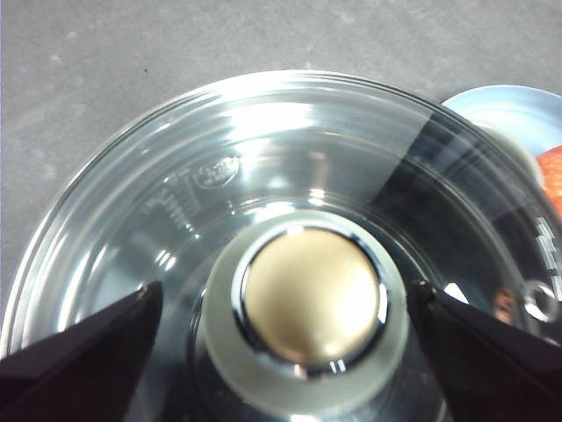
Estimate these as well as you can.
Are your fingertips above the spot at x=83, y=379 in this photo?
Yes.

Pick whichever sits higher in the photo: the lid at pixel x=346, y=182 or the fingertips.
The lid at pixel x=346, y=182.

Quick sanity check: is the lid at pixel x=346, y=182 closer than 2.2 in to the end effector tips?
No.

